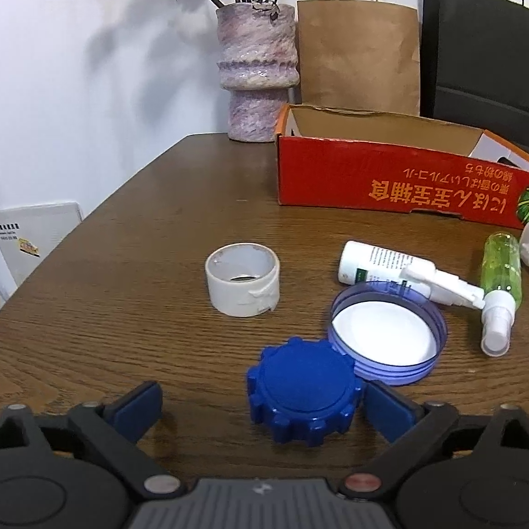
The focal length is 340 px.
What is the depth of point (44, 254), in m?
0.89
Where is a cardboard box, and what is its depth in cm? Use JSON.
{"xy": [338, 158], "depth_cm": 28.3}
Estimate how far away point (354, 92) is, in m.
0.47
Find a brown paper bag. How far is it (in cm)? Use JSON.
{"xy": [358, 48], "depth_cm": 43.0}
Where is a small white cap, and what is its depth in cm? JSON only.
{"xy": [498, 313], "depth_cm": 16.6}
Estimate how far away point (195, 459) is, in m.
0.14
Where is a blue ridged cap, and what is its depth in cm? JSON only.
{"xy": [305, 390], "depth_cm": 14.4}
